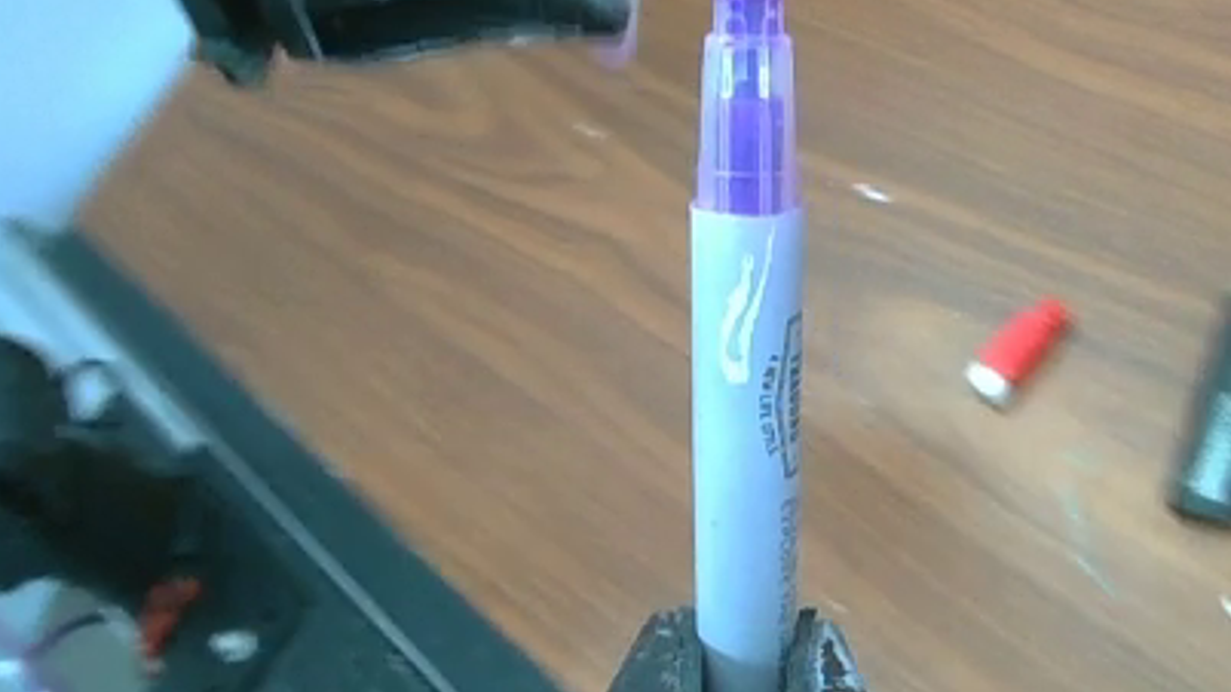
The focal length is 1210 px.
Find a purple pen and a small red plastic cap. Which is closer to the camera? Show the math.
Purple pen: pixel (745, 240), depth: about 11.3 cm
Small red plastic cap: pixel (1012, 356), depth: about 41.7 cm
Depths: 11.3 < 41.7
Answer: purple pen
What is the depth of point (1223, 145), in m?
0.424
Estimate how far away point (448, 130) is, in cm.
59.3
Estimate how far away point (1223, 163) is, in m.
0.422
